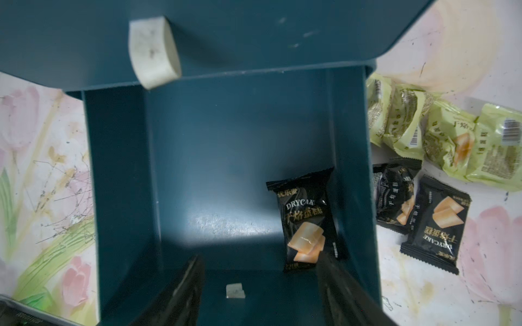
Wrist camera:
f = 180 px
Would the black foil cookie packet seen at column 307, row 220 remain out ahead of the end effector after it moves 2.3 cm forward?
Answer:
yes
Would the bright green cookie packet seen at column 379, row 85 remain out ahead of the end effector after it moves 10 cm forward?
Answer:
yes
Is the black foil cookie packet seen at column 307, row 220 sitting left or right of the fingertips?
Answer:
right
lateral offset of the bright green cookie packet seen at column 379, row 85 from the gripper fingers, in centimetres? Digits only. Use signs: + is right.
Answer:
13.4
